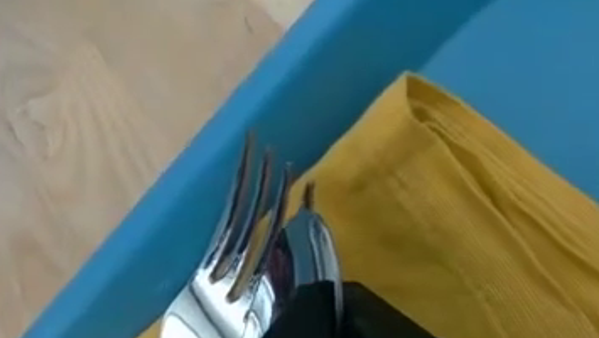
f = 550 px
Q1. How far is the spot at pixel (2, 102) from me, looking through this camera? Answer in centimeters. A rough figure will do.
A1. The spot at pixel (2, 102) sits about 21 cm away.

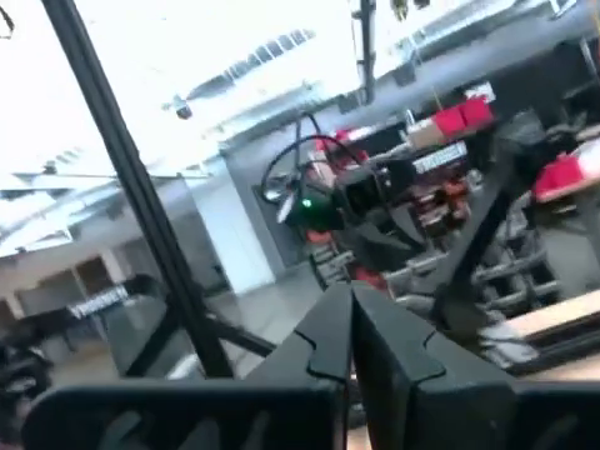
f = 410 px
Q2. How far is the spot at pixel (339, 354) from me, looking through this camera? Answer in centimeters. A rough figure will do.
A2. The spot at pixel (339, 354) sits about 7 cm away.

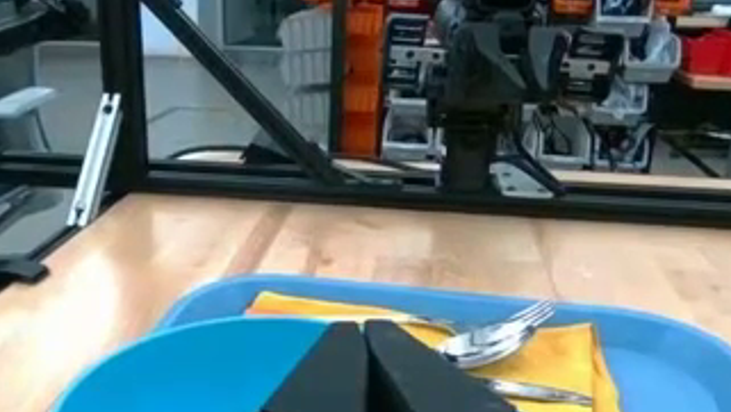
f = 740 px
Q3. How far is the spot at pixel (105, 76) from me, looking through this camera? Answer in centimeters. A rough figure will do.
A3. The spot at pixel (105, 76) sits about 74 cm away.

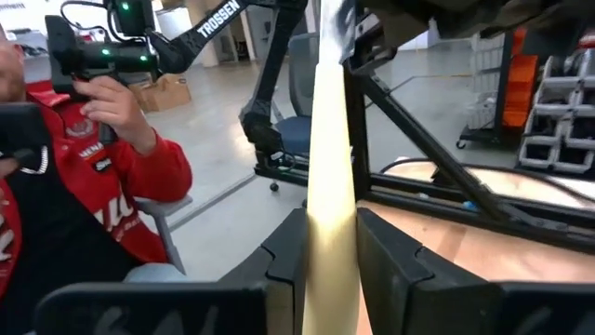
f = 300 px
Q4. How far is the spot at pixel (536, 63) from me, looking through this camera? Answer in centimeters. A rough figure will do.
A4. The spot at pixel (536, 63) sits about 180 cm away.

